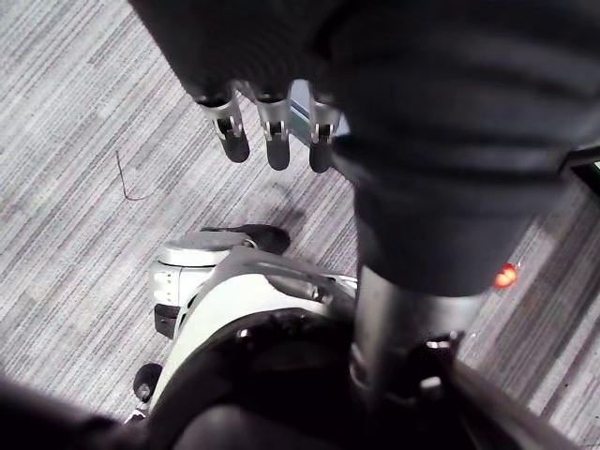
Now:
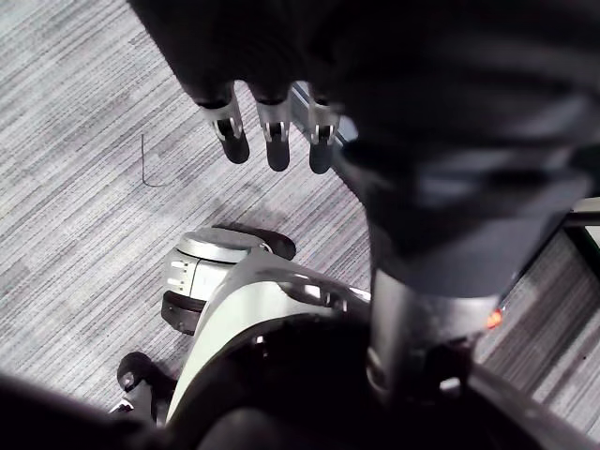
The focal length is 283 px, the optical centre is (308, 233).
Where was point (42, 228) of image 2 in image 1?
[39, 258]
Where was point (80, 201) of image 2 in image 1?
[69, 226]
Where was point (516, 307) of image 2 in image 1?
[532, 261]
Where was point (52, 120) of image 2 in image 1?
[30, 153]
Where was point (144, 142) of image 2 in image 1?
[120, 158]
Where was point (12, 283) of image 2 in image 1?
[22, 315]
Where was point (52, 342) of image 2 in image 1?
[68, 365]
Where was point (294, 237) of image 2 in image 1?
[285, 227]
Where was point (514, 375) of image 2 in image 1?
[541, 332]
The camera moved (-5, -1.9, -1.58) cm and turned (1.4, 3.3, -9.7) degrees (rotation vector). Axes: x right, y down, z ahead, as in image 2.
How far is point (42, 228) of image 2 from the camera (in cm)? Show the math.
Match in image 1: (39, 258)
Lens distortion: small
Without the rotation = (39, 258) rotated by (-1.4, -3.3, 9.7) degrees = (5, 217)
Shift in x = 5 − 42 = -37 px
Pixels from centre = 5 − 308 = -303 px
Depth = (focal length × move right − pixels from centre × move ahead) ÷ shift = (283 × (-5) − (-303) × (-1.58)) ÷ (-37) = (-1415 − 478.74) ÷ (-37) = -1893.74 ÷ (-37) = 51.2 cm
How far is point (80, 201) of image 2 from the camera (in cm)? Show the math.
Match in image 1: (69, 226)
Lens distortion: small
Without the rotation = (69, 226) rotated by (-1.4, -3.3, 9.7) degrees = (45, 189)
Shift in x = 45 − 80 = -35 px
Pixels from centre = 45 − 308 = -263 px
Depth = (focal length × move right − pixels from centre × move ahead) ÷ shift = (283 × (-5) − (-263) × (-1.58)) ÷ (-35) = (-1415 − 415.54) ÷ (-35) = -1830.54 ÷ (-35) = 52.3 cm
